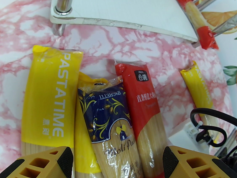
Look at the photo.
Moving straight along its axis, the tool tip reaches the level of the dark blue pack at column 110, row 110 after 9 cm.
